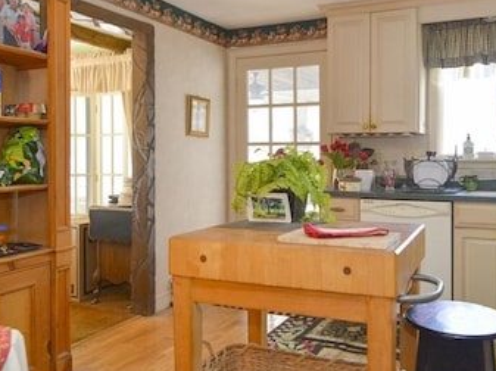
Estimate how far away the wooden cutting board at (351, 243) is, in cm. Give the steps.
Edge pixels: (278, 236), (397, 240)
True size ≈ 36.6 cm
Apparent size = √((397 − 278)² + (240 − 236)²) = 119 px
Focal length ≈ 470 px
Distance = focal length × true size ÷ apparent size = 470 × 36.6 ÷ 119 = 144.6 cm
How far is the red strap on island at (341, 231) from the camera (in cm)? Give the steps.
Edge pixels: (303, 230), (388, 234)
True size ≈ 27.4 cm
Apparent size = √((388 − 303)² + (234 − 230)²) = 85 px
Distance = focal length × true size ÷ apparent size = 470 × 27.4 ÷ 85 = 151.5 cm
